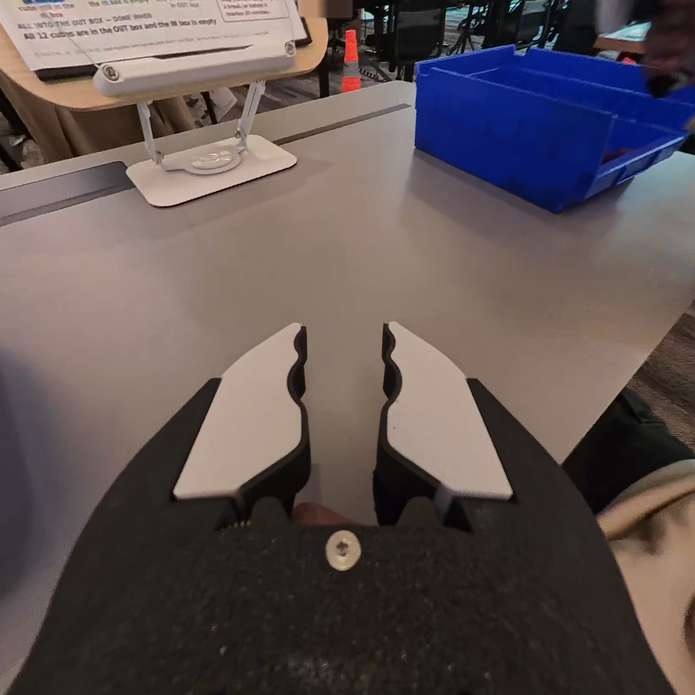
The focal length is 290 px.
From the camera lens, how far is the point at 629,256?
30.6cm

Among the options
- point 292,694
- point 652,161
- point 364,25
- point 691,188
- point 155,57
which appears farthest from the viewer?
point 364,25

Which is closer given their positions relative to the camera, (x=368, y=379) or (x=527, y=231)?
(x=368, y=379)

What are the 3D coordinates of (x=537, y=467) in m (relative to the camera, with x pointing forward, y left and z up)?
(0.067, -0.043, -0.027)

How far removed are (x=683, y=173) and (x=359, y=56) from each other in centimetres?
513.6

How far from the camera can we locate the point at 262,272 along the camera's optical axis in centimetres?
30.2

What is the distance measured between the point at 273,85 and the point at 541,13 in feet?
8.980

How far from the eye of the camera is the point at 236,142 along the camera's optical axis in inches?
19.90

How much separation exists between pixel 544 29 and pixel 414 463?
4.645m

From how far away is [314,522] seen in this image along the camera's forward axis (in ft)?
0.539

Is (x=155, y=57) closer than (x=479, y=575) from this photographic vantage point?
No

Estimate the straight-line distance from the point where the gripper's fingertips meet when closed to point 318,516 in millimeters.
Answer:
110

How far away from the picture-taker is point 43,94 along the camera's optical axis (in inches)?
10.26

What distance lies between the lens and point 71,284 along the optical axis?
0.295m

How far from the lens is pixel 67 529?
6.57 inches

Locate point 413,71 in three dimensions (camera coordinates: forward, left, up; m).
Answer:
(2.879, -0.649, 2.722)

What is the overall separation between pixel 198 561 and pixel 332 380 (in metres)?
0.177

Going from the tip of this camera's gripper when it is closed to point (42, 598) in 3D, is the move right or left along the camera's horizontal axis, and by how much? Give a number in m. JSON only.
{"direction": "left", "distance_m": 0.155}

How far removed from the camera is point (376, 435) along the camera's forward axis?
197mm

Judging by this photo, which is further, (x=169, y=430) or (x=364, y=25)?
(x=364, y=25)

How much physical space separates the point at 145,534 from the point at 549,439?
0.223 meters

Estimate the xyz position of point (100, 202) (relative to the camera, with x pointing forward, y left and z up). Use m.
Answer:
(0.397, 0.337, 0.198)

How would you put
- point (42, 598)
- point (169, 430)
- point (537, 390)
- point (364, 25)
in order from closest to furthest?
point (169, 430) < point (42, 598) < point (537, 390) < point (364, 25)

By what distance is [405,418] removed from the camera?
7.9 centimetres

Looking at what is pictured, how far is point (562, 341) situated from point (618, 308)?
75 mm

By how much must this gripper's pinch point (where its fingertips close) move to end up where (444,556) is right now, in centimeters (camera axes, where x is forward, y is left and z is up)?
(-9.5, -1.7, -4.4)

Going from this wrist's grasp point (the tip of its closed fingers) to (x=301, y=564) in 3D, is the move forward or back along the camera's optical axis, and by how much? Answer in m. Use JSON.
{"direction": "back", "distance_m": 0.096}
